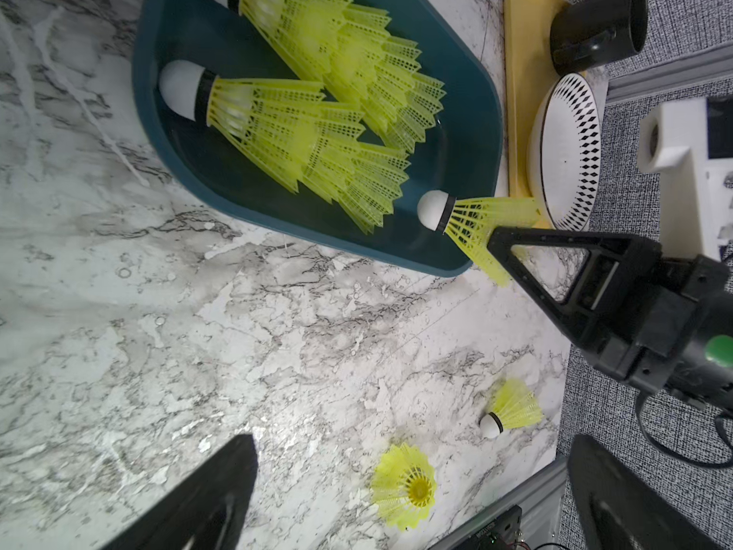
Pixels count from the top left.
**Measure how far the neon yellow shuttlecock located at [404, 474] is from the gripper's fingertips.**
273 mm

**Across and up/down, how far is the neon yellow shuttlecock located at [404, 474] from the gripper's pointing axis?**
left: 1 mm / down: 234 mm

